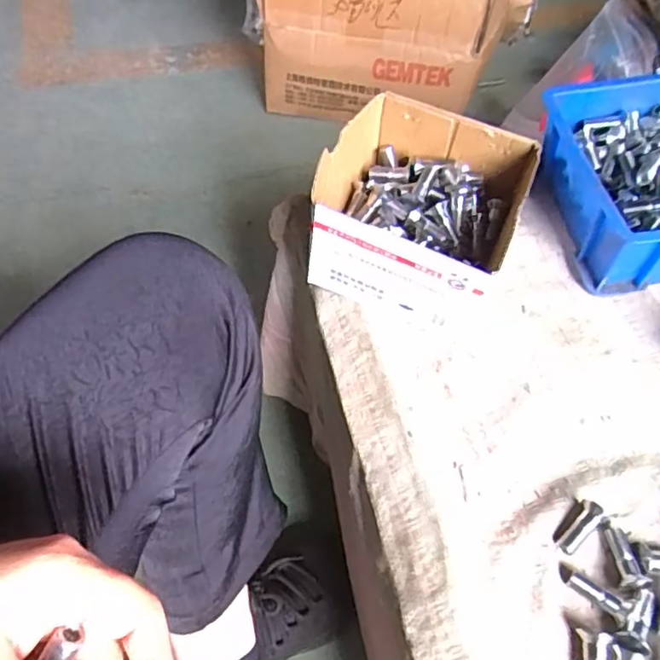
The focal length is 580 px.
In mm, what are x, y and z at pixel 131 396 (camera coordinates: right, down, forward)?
(-113, 38, 334)

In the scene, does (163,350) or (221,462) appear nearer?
(163,350)

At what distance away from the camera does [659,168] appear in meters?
0.467

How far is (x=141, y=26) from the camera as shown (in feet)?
4.187

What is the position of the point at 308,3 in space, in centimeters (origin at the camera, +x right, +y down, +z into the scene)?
(-3.4, -50.4, 90.3)

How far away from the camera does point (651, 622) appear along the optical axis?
0.331 metres

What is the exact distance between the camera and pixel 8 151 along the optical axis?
97.1 centimetres

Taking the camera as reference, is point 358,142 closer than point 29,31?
Yes

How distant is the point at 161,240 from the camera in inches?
14.66

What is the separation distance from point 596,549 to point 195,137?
3.019ft

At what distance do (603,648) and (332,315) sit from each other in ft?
0.893

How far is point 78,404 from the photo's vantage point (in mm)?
327

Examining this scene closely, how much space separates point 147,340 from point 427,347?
202 mm

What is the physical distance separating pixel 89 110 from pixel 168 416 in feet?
2.929

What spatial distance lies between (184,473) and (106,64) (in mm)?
1026

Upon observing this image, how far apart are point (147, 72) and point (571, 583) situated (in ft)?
3.818

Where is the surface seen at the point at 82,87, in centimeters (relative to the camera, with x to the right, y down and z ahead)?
(-46.6, -45.7, 110.2)

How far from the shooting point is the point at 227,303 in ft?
1.217

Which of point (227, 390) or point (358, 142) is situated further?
point (358, 142)

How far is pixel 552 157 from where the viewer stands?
0.512 m

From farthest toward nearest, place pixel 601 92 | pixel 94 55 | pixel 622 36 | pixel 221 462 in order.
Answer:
pixel 94 55 → pixel 622 36 → pixel 601 92 → pixel 221 462

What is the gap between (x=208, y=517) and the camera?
41.1 cm

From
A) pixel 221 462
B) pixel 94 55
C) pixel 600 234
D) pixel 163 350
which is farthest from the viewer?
pixel 94 55
